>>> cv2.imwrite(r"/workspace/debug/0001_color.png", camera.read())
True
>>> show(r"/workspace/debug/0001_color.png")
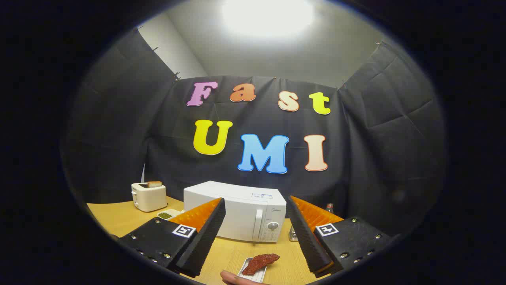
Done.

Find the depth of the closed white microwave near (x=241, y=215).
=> 397 millimetres
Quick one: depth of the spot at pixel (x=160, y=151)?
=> 865 millimetres
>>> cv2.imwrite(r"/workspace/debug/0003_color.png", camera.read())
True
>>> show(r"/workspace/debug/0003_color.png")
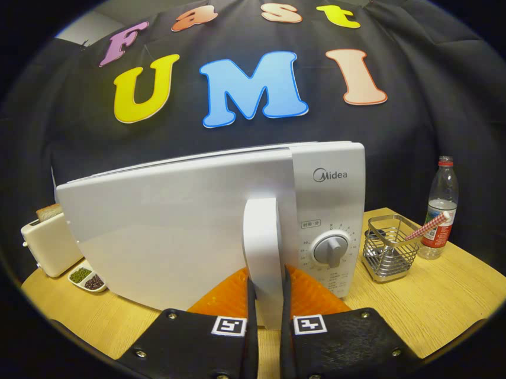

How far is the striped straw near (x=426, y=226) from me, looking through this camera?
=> 172 millimetres
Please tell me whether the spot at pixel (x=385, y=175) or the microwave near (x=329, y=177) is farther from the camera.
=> the spot at pixel (x=385, y=175)
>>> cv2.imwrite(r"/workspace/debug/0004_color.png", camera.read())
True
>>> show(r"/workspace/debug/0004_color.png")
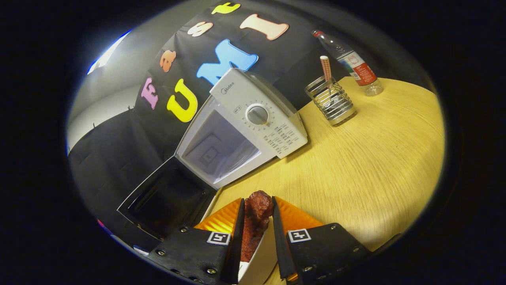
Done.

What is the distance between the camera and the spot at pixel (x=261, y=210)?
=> 120 millimetres
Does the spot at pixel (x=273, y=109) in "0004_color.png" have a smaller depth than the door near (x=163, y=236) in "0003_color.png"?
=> no
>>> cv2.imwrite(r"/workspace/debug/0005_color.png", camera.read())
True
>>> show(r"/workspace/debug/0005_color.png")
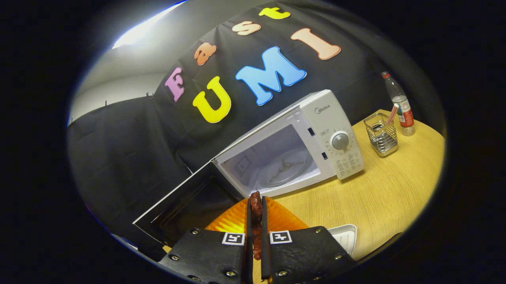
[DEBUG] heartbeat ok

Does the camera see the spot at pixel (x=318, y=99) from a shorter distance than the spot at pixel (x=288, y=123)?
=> yes
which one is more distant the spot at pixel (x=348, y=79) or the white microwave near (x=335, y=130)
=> the spot at pixel (x=348, y=79)
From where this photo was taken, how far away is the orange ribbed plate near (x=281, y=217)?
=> 93 millimetres
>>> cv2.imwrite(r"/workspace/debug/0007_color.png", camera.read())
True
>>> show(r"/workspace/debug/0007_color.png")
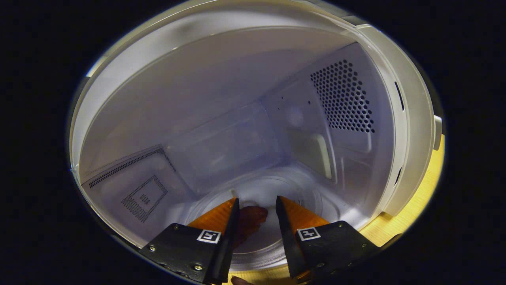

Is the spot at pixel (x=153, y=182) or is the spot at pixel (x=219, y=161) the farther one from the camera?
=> the spot at pixel (x=219, y=161)
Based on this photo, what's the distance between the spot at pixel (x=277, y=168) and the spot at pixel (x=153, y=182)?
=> 272 millimetres
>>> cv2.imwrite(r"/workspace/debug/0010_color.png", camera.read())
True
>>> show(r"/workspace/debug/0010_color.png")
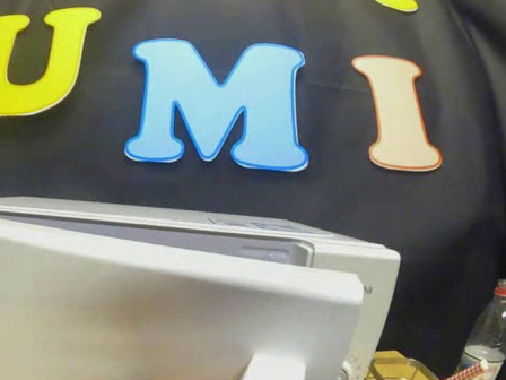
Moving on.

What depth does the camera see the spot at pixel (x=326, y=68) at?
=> 738 millimetres
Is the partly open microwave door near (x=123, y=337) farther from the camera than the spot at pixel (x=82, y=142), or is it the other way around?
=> the spot at pixel (x=82, y=142)
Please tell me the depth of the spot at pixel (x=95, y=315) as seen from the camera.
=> 130 millimetres
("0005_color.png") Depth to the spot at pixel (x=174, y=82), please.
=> 847 millimetres
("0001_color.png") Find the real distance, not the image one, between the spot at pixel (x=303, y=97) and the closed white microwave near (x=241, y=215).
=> 1136 millimetres
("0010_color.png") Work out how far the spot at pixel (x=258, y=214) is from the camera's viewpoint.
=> 658 millimetres
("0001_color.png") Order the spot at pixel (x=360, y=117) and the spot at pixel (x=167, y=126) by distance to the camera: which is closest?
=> the spot at pixel (x=360, y=117)
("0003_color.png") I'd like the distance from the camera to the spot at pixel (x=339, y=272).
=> 190 millimetres
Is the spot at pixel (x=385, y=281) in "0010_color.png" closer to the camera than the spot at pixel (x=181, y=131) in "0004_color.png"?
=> yes
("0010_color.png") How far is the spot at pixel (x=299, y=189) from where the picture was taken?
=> 675 millimetres
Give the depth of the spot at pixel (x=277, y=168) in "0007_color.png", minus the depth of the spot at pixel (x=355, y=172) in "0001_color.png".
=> -387 millimetres
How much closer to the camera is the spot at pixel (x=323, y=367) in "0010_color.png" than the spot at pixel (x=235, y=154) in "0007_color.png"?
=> 183 millimetres
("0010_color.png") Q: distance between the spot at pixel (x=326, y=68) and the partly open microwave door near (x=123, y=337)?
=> 740 millimetres
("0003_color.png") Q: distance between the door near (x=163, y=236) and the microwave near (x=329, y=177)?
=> 154 millimetres
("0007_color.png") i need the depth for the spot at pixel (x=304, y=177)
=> 212 millimetres
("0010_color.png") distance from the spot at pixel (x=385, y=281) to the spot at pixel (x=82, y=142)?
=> 582 millimetres
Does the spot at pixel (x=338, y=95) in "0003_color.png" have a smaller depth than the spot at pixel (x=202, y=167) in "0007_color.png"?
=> no
